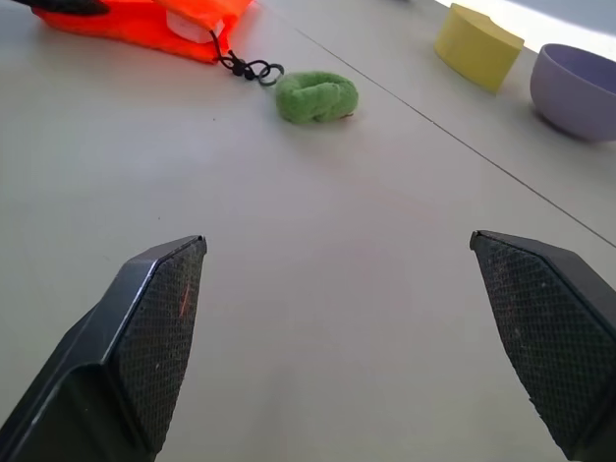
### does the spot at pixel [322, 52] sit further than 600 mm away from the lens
No.

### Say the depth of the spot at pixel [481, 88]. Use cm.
The spot at pixel [481, 88] sits about 46.2 cm away.

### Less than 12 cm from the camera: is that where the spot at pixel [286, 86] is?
No.

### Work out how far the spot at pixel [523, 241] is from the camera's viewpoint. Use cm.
Maybe 8.6 cm.

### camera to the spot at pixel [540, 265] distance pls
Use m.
Somewhere near 0.074 m.

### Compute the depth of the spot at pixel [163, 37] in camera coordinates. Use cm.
Looks like 30.6 cm.

